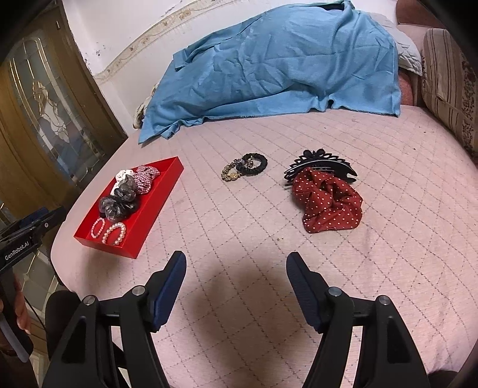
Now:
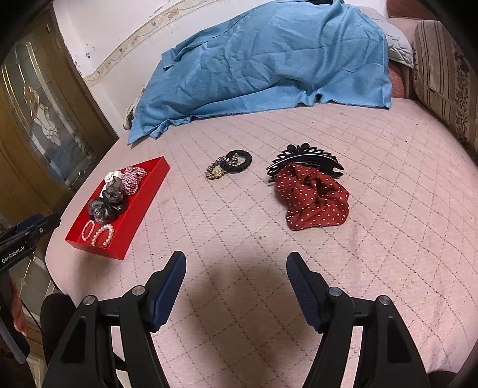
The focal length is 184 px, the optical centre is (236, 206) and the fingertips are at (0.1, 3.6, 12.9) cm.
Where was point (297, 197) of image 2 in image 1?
[315, 201]
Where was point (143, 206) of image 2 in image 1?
[157, 206]
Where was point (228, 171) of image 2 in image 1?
[244, 173]
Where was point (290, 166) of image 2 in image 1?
[307, 171]
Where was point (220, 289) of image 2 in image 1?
[239, 289]
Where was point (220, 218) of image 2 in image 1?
[238, 219]
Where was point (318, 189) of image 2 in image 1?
[334, 194]
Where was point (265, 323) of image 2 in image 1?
[283, 322]
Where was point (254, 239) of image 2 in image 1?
[272, 241]
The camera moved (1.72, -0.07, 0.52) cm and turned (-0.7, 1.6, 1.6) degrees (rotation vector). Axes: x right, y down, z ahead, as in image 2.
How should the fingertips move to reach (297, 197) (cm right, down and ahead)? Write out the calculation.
Match in image 1: (315, 201)
Lens distortion: too large to triangulate
Estimated depth ≈ 19.2 cm
Right of the camera ≈ 6.7 cm
Down from the camera ≈ -1.0 cm
From the fingertips = (right, down, depth) - fingertips = (6.7, -1.0, 19.2) - (0.1, 3.6, 12.9) = (6.6, -4.6, 6.3) cm
Between the fingers? no
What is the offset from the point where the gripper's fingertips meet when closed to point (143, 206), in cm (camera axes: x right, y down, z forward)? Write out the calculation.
Match in image 1: (157, 206)
Lens distortion: small
With the camera's turn undone = (157, 206) rotated by (0.7, -1.6, -1.6) degrees = (151, 206)
Disparity in x = 151 - 143 = 8 px, too small to triangulate
Estimated depth ≈ 30.7 cm
Right of the camera ≈ -17.0 cm
Down from the camera ≈ 0.1 cm
From the fingertips = (right, down, depth) - fingertips = (-17.0, 0.1, 30.7) - (0.1, 3.6, 12.9) = (-17.1, -3.5, 17.8) cm
Between the fingers? no
